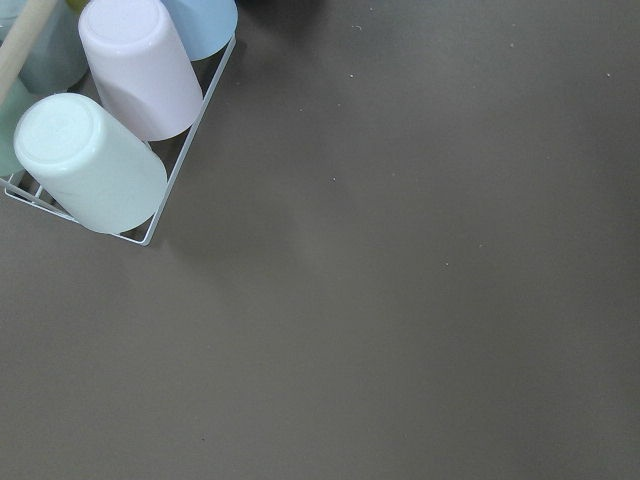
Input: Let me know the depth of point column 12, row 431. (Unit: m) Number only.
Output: 0.392
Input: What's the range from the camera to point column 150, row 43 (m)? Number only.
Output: 0.291
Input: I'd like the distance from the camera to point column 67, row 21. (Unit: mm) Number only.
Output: 328
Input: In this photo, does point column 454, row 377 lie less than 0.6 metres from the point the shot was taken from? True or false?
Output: true
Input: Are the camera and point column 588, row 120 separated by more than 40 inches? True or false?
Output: false
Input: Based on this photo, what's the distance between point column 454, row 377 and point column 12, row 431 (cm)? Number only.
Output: 39.2
